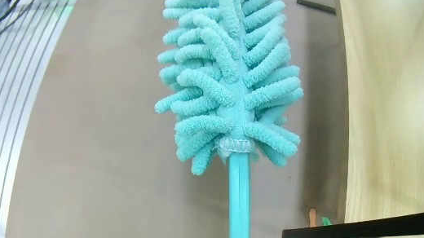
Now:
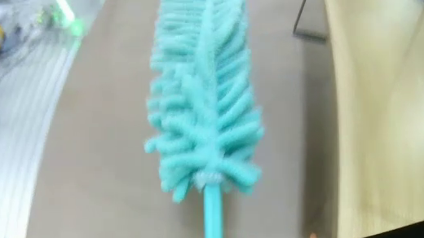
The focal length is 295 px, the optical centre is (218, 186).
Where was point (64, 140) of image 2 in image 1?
[49, 105]
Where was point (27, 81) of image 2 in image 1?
[15, 46]
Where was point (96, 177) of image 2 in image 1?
[82, 143]
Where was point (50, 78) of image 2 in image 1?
[40, 42]
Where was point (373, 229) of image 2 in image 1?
[382, 209]
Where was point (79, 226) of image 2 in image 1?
[63, 197]
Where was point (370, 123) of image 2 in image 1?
[382, 94]
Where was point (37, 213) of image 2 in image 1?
[20, 183]
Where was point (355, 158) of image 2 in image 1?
[366, 130]
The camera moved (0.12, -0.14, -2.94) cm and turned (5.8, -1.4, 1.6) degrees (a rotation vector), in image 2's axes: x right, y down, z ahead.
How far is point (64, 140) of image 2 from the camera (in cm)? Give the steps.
In image 1: (49, 105)
Lens distortion: too large to triangulate
Depth ≈ 42.7 cm
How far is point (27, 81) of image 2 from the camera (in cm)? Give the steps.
In image 1: (15, 46)
Lens distortion: too large to triangulate
Depth ≈ 61.0 cm
